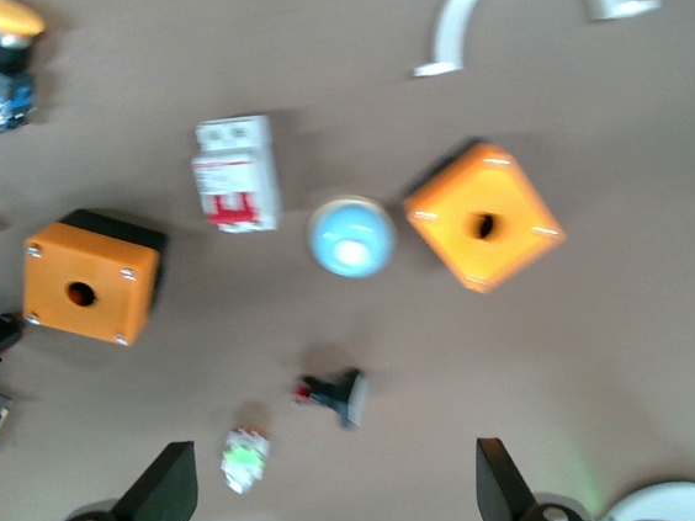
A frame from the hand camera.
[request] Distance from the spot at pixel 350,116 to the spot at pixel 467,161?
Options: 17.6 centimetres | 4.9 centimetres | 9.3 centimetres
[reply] 9.3 centimetres
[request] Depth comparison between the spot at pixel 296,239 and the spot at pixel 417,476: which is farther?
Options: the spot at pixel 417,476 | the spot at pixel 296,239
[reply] the spot at pixel 417,476
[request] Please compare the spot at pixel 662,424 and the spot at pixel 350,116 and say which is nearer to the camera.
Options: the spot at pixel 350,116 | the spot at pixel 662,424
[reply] the spot at pixel 350,116
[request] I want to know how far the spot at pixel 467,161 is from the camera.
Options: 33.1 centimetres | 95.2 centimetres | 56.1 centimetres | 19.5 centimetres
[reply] 33.1 centimetres
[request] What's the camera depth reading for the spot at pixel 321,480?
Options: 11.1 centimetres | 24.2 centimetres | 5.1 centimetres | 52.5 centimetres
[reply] 52.5 centimetres
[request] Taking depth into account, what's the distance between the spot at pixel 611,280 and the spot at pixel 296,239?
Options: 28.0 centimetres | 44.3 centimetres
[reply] 28.0 centimetres
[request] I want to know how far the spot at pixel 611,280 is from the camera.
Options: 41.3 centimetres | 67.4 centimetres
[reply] 41.3 centimetres
